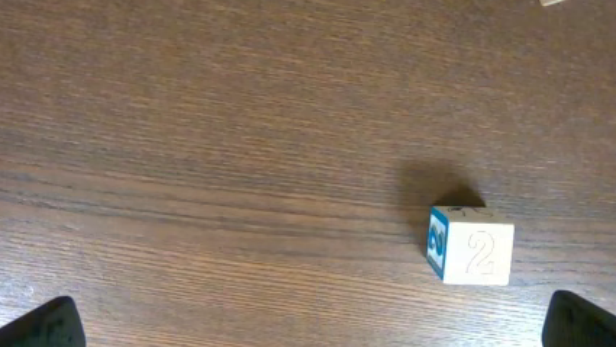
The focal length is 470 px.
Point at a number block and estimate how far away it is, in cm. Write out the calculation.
Pixel: (468, 247)
Endpoints: (428, 243), (511, 249)
Size in the image = √((511 − 428)² + (249 − 243)²) = 83 px
Physical size ≈ 3.7 cm
Depth = focal length × physical size / size in the image = 470 × 3.7 / 83 = 21.0 cm
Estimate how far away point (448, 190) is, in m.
0.239
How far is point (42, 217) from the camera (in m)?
0.231
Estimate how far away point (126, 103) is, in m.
0.226
